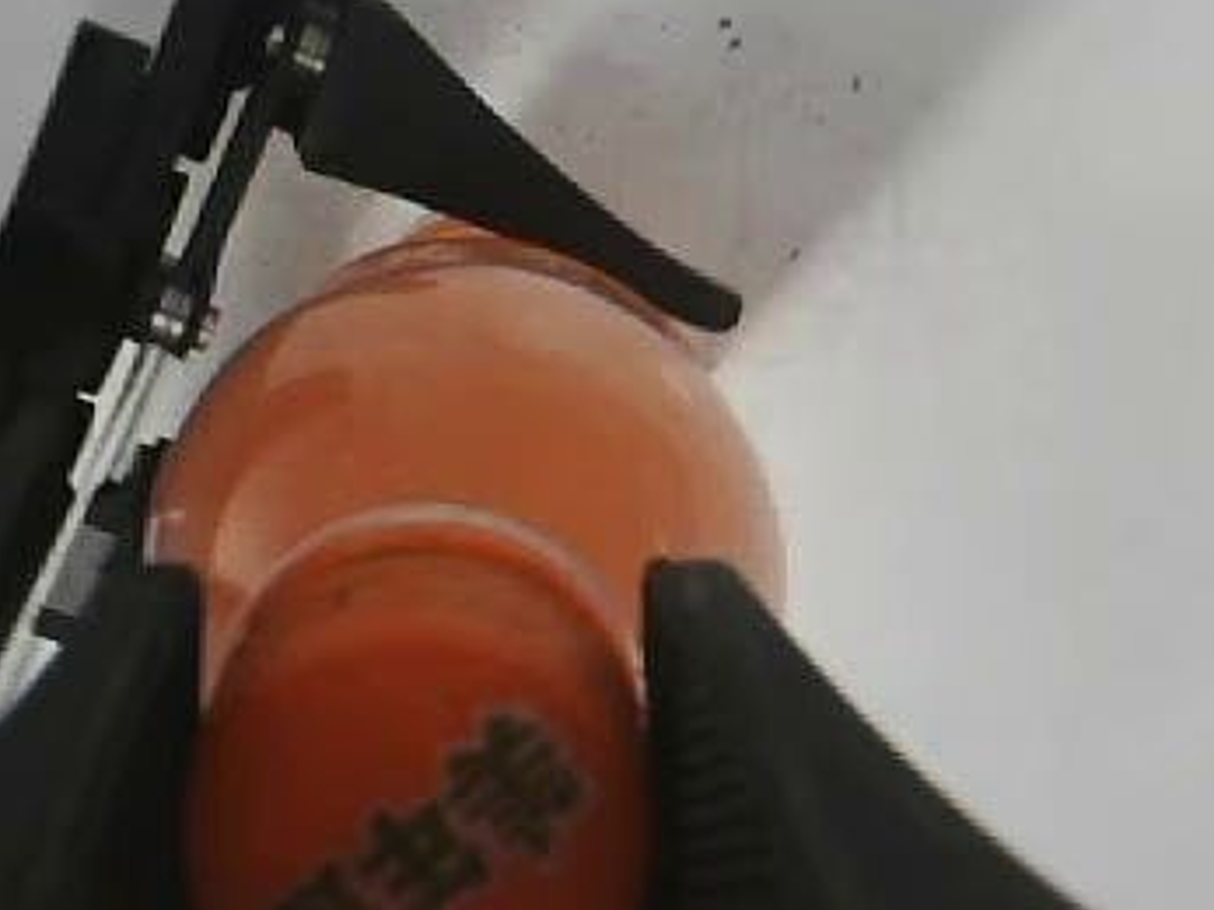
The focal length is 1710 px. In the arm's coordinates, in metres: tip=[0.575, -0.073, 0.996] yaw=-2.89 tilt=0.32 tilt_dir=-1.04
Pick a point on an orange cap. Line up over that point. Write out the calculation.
Orange cap: at (421, 834)
Where the gripper would land: (429, 701)
Gap right in the image ≈ 0.001 m
Gap up in the image ≈ -0.002 m
Image right, in the arm's axes = (cos(yaw), sin(yaw)) = (cos(-2.89), sin(-2.89)) = (-0.969, -0.249)
Image up, in the arm's axes = (-sin(yaw), cos(yaw)) = (0.249, -0.969)
Move = gap right * image right + gap up * image up = 0.001 * (-0.969, -0.249) + (-0.002) * (0.249, -0.969) = (-0.001, 0.002) m
Target = tip + move = (0.575, -0.073) + (-0.001, 0.002) = (0.574, -0.071) m
Distance to move = sqrt((-0.001)^2 + 0.002^2) = 0.002 m
Lined up before moving (within 0.02 m)? 0.002 < 0.02, so yes
